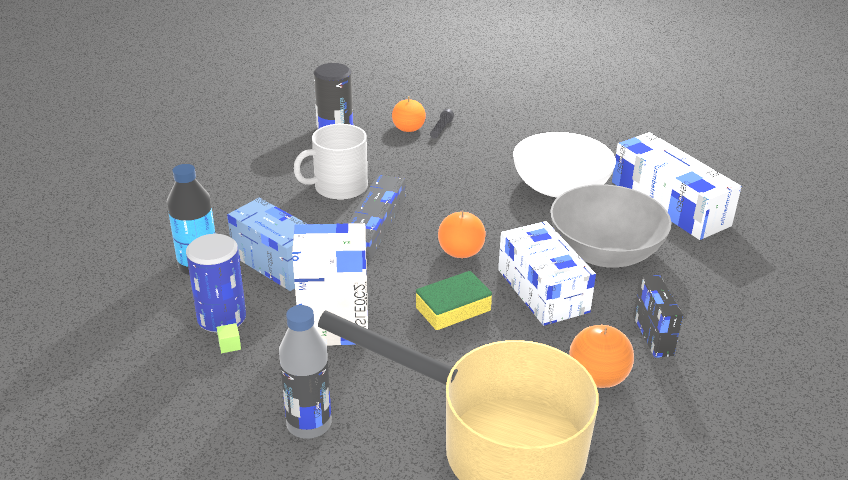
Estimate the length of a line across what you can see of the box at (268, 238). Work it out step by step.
Real size ≈ 9.5 cm
Edges: (252, 267), (283, 211)
Size in pixels = sqrt((283 - 252)^2 + (267 - 211)^2) = 64 px
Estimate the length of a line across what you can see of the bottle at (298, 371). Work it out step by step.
Real size ≈ 5.3 cm
Edges: (281, 373), (327, 369)
Size in pixels = sqrt((327 - 281)^2 + (373 - 369)^2) = 46 px
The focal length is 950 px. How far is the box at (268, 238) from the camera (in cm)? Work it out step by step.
Distance from the camera = focal length * real size / size in pixels = 950 * 9.5 / 64 = 141.0 cm
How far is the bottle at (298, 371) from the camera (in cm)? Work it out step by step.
Distance from the camera = focal length * real size / size in pixels = 950 * 5.3 / 46 = 109.5 cm
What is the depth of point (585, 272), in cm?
127.6
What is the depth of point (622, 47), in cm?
204.4
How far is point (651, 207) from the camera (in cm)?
144.0
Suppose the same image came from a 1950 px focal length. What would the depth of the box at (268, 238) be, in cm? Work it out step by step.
Distance from the camera = focal length * real size / size in pixels = 1950 * 9.5 / 64 = 289.5 cm
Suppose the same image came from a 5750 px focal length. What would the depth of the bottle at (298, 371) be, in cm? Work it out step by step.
Distance from the camera = focal length * real size / size in pixels = 5750 * 5.3 / 46 = 662.5 cm
